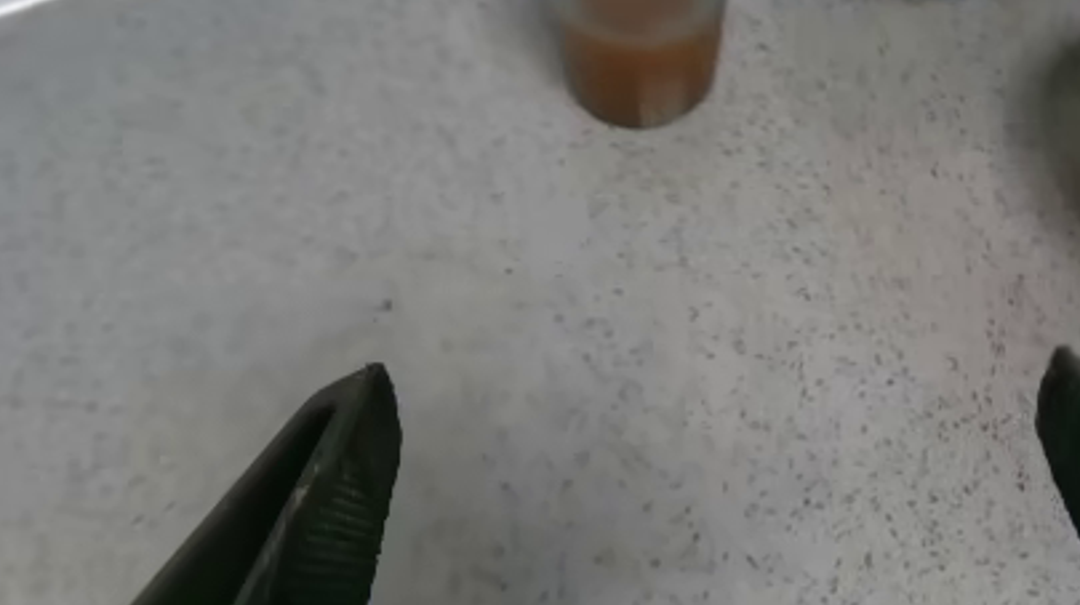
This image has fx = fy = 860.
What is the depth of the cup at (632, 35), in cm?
35.3
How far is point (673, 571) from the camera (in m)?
0.334
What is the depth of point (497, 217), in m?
0.383
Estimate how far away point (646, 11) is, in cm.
32.1
